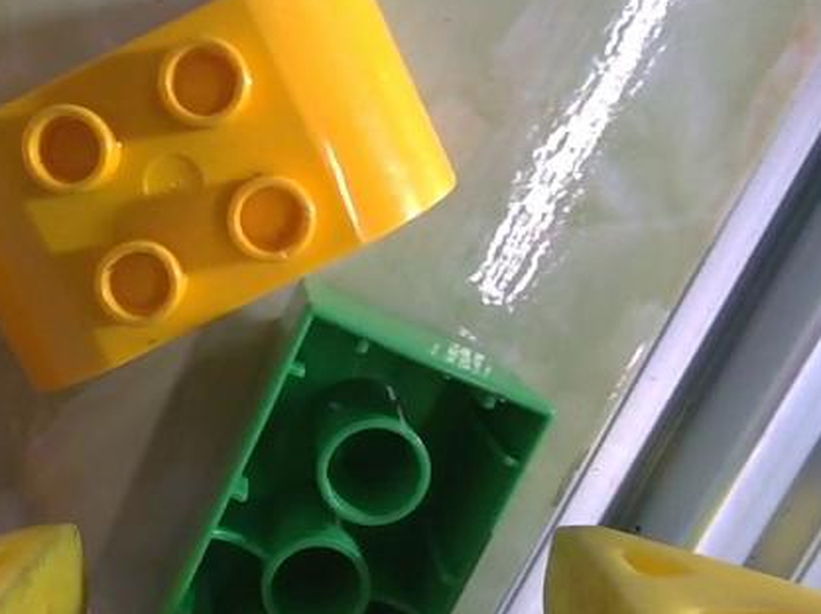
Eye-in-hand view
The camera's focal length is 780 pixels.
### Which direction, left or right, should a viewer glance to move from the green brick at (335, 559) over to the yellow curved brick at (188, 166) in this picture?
Left.

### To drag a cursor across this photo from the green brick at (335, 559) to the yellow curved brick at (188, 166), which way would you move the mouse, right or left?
Left.

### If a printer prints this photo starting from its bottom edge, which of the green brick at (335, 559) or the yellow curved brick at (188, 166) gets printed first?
The green brick.

